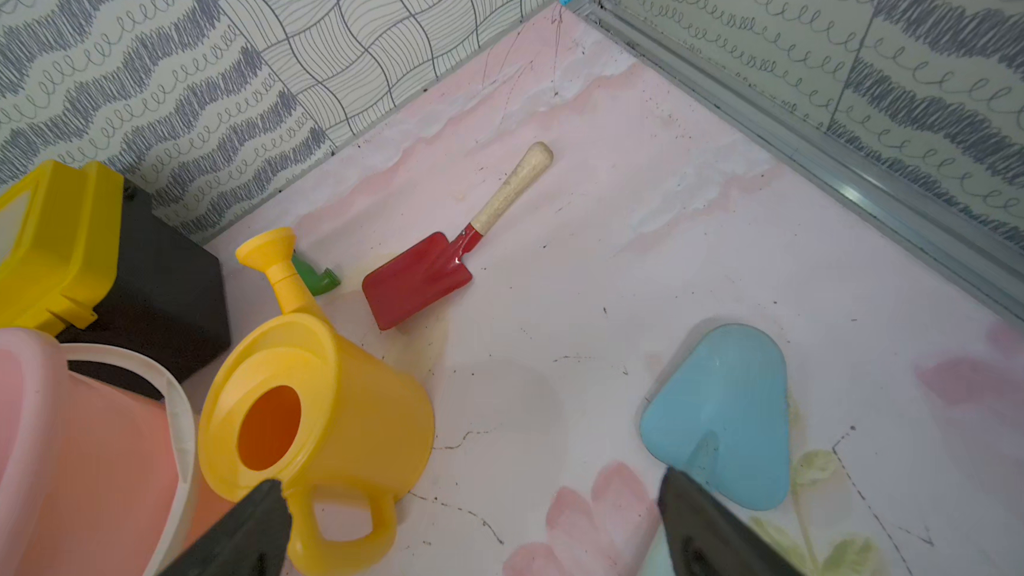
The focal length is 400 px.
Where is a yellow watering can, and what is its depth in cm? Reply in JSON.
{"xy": [315, 417], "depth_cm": 20.0}
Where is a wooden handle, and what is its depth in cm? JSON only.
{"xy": [535, 163], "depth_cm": 33.6}
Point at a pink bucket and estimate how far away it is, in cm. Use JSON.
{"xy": [51, 476], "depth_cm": 17.0}
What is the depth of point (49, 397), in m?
0.185
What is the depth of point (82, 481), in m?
0.190
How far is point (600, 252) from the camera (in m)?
0.320
